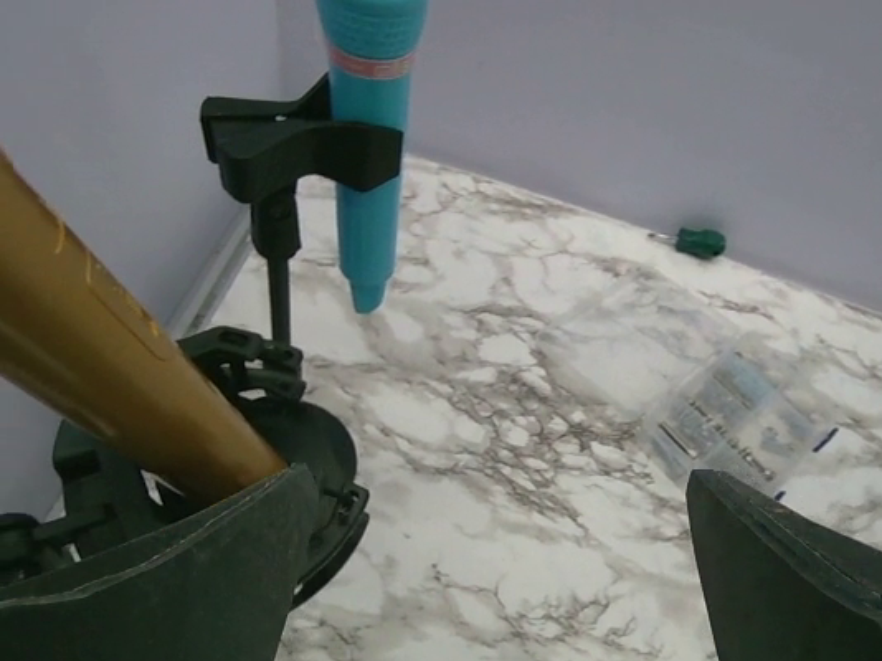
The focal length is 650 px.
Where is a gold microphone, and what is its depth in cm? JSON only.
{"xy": [101, 390], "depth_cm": 15.7}
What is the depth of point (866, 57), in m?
0.626
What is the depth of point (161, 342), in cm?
17.0
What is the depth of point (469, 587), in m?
0.510
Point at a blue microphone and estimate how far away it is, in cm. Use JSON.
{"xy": [369, 223], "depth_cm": 33.1}
